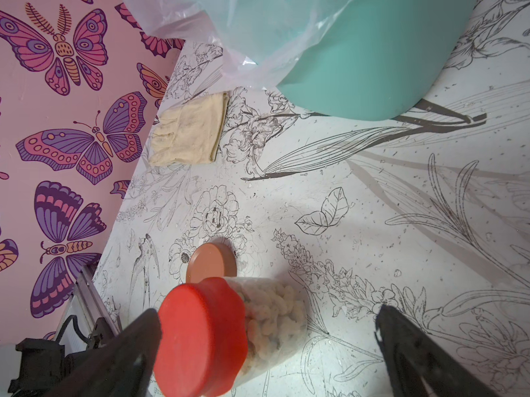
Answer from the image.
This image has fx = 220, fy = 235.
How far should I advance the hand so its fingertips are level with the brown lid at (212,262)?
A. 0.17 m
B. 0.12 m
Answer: A
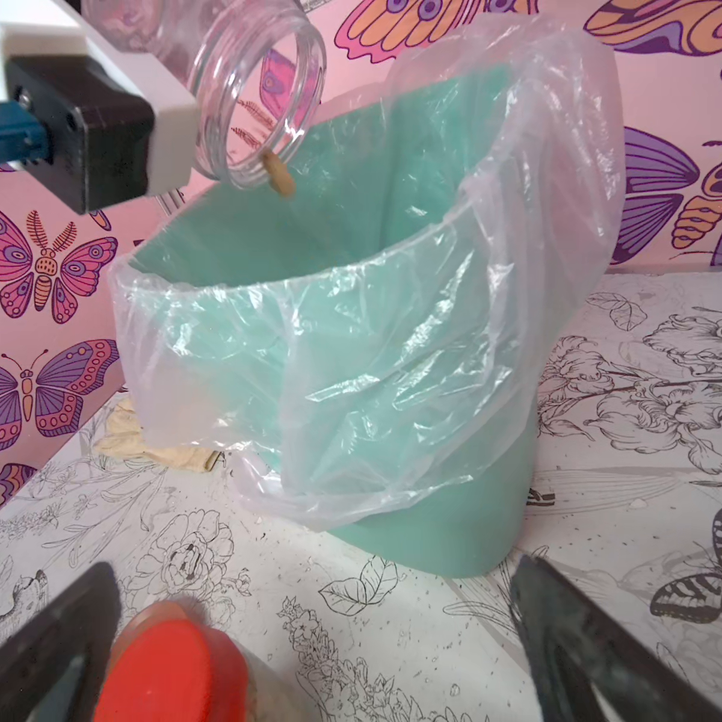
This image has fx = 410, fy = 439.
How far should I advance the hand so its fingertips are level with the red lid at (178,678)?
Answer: 0.04 m.
